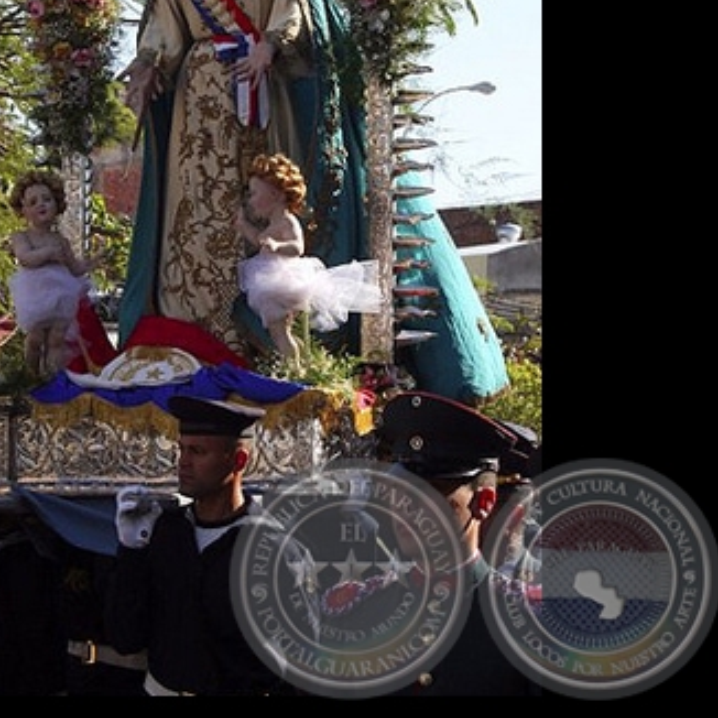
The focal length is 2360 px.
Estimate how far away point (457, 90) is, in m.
11.54
